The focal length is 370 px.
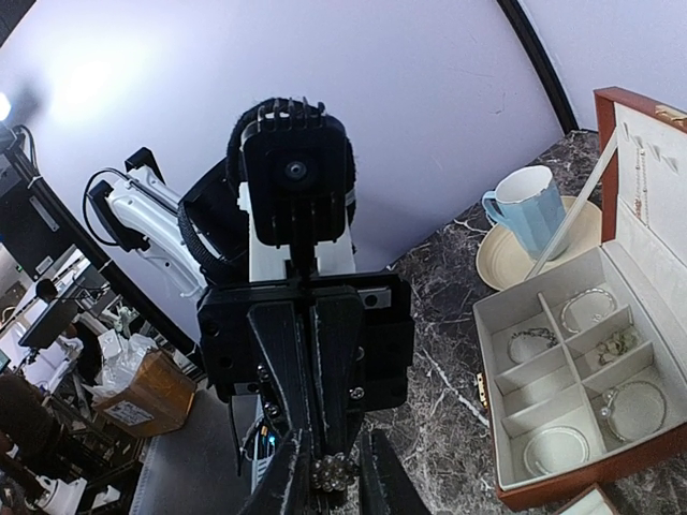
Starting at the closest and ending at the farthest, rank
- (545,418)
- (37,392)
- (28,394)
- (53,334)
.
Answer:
(545,418), (53,334), (28,394), (37,392)

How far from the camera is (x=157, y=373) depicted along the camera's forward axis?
70.6 cm

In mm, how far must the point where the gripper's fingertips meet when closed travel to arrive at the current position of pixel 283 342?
46

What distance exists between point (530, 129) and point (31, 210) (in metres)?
1.122

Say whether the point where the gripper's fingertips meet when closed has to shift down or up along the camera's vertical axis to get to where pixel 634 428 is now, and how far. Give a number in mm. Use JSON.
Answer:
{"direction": "down", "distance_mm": 95}

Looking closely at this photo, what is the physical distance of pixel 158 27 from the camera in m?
0.534

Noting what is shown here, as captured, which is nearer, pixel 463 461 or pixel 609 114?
pixel 609 114

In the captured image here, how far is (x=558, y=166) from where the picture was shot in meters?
0.591

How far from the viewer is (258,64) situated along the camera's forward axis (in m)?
0.592

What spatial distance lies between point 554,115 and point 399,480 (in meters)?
0.870

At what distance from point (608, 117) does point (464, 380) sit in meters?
0.326

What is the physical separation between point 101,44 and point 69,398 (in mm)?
3298

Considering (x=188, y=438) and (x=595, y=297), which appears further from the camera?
(x=188, y=438)

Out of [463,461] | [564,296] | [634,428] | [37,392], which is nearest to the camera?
[634,428]

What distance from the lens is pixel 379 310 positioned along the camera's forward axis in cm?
17.6

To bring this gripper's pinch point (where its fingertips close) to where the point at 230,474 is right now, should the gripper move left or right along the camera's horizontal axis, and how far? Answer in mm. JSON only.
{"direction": "left", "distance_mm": 164}

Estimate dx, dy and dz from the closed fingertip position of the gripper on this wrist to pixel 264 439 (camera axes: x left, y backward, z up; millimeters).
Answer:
(110, -437, -236)

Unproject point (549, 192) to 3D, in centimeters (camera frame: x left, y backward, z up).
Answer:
(-25.7, -38.3, 7.8)

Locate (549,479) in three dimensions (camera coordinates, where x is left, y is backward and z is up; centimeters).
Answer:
(-15.8, -20.4, -16.2)

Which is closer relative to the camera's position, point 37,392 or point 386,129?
point 386,129

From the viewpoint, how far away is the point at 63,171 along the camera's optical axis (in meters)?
0.609

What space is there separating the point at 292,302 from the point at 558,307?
366 millimetres

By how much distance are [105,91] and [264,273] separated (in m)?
0.649

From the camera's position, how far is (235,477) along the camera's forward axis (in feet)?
1.600

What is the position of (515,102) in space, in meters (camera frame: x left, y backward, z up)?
(-0.387, -0.669, 0.331)

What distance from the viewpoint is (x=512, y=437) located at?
29.7cm

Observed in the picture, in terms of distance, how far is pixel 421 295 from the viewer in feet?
1.908
